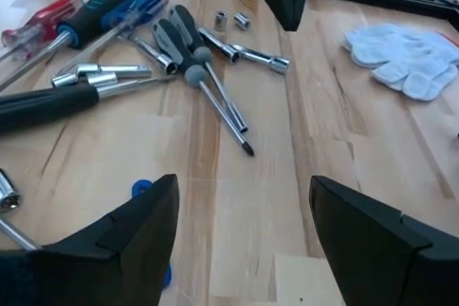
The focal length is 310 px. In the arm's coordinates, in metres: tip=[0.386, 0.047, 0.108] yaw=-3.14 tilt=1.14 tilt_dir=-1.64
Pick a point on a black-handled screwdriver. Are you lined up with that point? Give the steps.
Black-handled screwdriver: at (167, 35)
Going straight down, the gripper lands at: (206, 294)
Gap right in the picture: about -0.057 m
Gap up in the picture: about 0.245 m
Picture right, in the arm's axes = (cos(yaw), sin(yaw)) = (cos(-3.14), sin(-3.14)) = (-1.000, -0.002)
Picture up, in the arm's axes = (-sin(yaw), cos(yaw)) = (0.002, -1.000)
Move = gap right * picture right + gap up * picture up = -0.057 * (-1.000, -0.002) + 0.245 * (0.002, -1.000) = (0.057, -0.245) m
Target = tip + move = (0.386, 0.047) + (0.057, -0.245) = (0.443, -0.198) m
Distance to move = sqrt(0.057^2 + (-0.245)^2) = 0.252 m
Lined up (within 0.02 m)? 0.252 >= 0.02, so no
